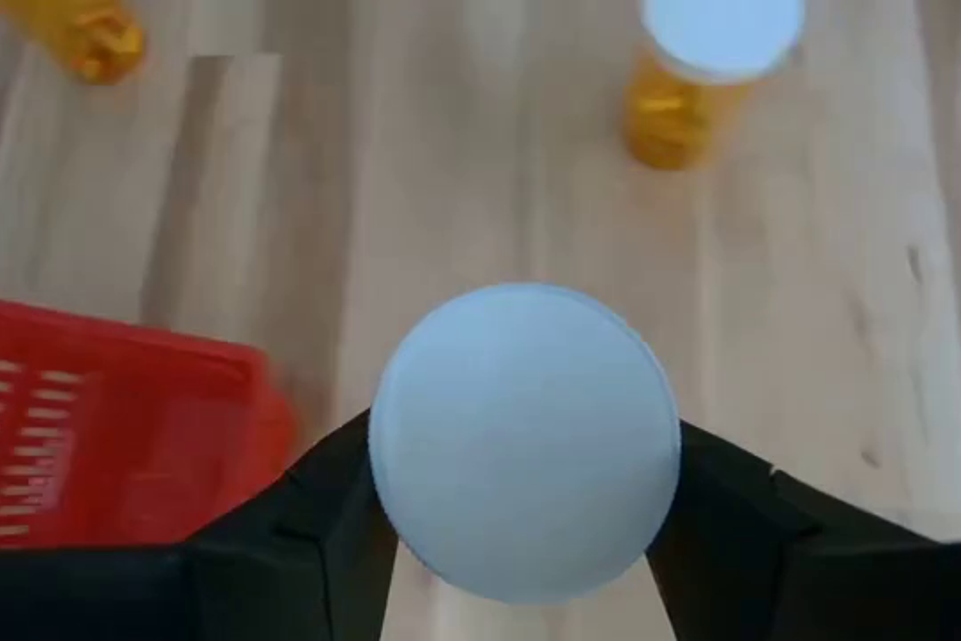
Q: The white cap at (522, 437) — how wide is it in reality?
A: Best guess: 4 cm.
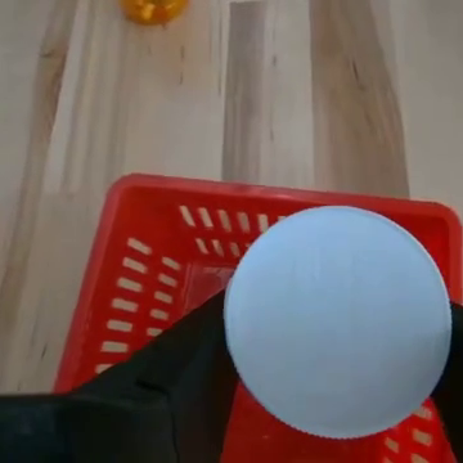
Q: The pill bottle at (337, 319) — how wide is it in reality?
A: Best guess: 4 cm.
